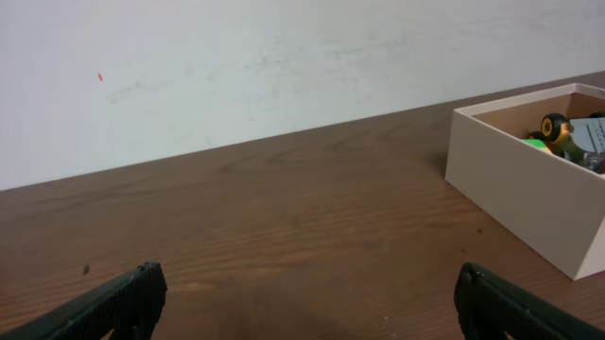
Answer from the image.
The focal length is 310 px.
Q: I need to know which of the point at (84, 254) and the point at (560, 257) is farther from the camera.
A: the point at (84, 254)
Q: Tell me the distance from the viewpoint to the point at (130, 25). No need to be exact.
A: approximately 0.48m
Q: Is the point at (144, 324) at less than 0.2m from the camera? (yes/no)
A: yes
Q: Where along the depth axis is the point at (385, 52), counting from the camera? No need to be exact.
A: approximately 0.59m
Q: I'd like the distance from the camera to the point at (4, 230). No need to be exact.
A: approximately 0.45m
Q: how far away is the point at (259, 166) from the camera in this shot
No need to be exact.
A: approximately 0.52m
